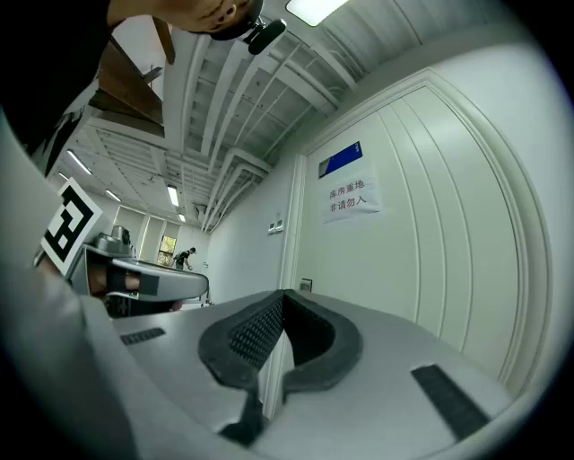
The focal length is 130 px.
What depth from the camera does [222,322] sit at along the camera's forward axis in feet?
0.17

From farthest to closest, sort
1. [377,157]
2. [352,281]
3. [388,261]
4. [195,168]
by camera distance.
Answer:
[195,168] > [377,157] > [352,281] > [388,261]

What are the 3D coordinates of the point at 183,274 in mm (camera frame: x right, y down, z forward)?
(-99, 48, 106)

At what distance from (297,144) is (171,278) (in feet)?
4.62

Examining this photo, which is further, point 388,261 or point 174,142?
point 174,142

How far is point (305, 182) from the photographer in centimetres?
90.3

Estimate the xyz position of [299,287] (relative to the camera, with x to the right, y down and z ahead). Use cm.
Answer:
(6.0, 32.4, 66.2)

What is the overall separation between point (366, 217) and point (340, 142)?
53.2 cm

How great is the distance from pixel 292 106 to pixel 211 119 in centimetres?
79.0

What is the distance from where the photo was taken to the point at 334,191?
65.8 cm

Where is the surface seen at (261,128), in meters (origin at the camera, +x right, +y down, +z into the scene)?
(-0.296, -1.087, 1.345)

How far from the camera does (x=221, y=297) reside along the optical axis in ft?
5.84

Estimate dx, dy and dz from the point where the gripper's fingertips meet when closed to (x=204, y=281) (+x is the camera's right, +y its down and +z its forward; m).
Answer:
(-0.084, 0.010, 0.022)

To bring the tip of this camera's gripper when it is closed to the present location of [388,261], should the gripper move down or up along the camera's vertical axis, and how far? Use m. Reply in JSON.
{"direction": "down", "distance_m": 0.069}

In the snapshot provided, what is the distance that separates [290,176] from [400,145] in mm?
829

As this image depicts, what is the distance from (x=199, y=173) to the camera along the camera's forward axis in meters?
2.15

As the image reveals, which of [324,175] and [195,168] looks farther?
[195,168]

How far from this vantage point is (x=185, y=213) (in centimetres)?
345.9

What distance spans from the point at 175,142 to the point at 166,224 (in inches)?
135.67

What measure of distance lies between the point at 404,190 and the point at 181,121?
1.89 m

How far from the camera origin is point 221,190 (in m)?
2.19

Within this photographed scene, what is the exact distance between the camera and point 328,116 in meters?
0.90

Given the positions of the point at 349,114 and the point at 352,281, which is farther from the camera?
the point at 349,114

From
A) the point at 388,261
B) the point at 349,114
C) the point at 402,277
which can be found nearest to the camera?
the point at 402,277

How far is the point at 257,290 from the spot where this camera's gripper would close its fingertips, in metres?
1.01

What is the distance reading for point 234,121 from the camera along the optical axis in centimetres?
124.9

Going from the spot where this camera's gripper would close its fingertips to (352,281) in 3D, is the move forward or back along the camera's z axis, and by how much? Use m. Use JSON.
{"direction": "forward", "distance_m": 0.347}
